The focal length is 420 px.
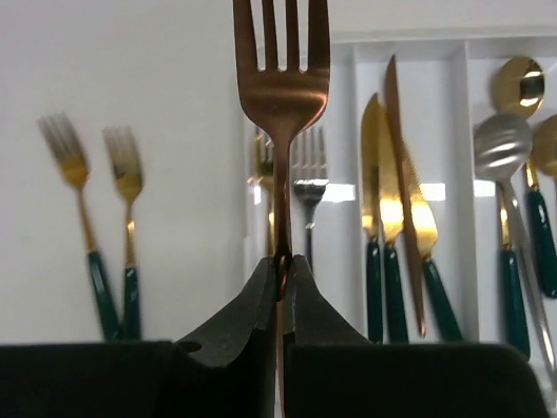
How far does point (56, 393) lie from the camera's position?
32mm

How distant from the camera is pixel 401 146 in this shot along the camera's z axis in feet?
1.032

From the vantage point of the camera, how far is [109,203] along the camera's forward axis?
0.340m

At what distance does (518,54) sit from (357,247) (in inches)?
7.66

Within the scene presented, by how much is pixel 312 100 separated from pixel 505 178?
0.226 meters

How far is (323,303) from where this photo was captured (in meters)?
0.098

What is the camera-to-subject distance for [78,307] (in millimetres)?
339

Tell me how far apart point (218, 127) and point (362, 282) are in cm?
16.5

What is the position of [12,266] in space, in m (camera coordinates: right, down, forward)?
(-0.215, 0.046, 0.345)

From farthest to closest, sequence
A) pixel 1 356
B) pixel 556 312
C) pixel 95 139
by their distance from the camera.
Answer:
pixel 95 139 → pixel 556 312 → pixel 1 356

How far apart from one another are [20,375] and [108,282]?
32.6 centimetres

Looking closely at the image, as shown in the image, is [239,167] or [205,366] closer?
[205,366]

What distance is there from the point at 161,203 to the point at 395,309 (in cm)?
19.9

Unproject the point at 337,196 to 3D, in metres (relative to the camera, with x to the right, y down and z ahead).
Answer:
(0.046, -0.009, 0.321)

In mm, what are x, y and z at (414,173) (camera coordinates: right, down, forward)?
(104, -27, 314)

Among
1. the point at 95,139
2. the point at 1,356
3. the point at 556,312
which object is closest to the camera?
the point at 1,356

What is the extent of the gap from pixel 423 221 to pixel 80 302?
0.910ft

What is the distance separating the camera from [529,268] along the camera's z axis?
30.1 cm

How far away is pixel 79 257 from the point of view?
0.340 meters

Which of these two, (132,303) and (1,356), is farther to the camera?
(132,303)

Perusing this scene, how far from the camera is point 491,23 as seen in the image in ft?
1.049

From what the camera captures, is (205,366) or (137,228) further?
(137,228)

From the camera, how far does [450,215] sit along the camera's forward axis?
0.313m
